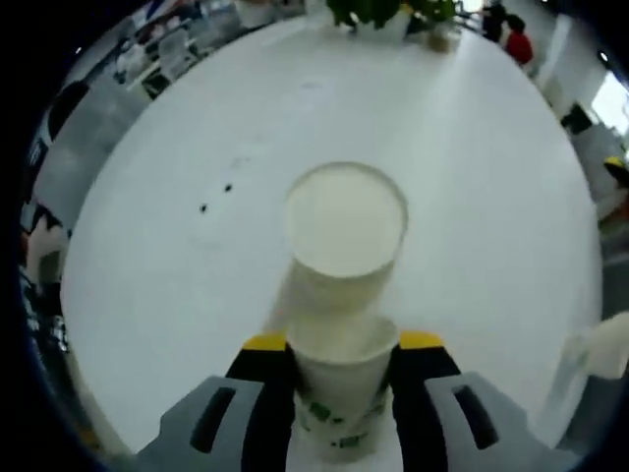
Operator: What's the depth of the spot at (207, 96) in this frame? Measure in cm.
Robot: Roughly 28.3 centimeters.
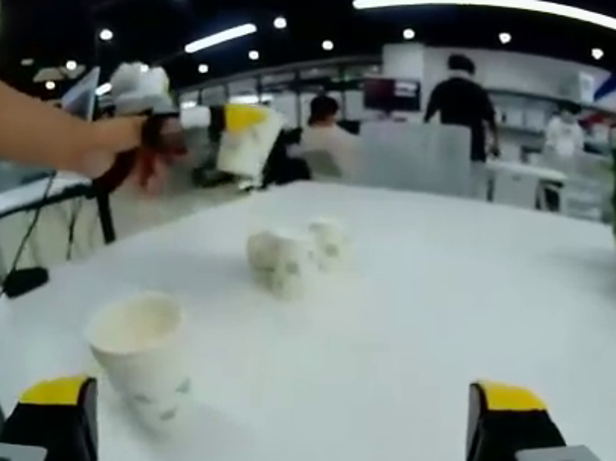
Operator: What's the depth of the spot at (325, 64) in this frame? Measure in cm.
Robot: Roughly 523.4 centimeters.
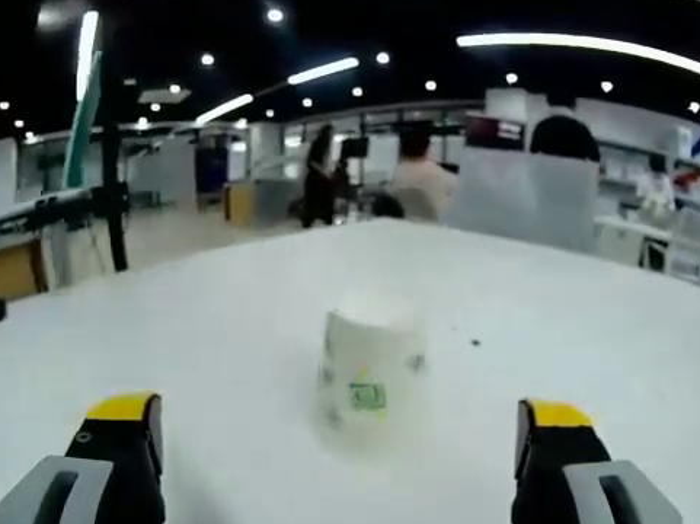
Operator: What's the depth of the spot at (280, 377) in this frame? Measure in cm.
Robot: Roughly 21.5 centimeters.
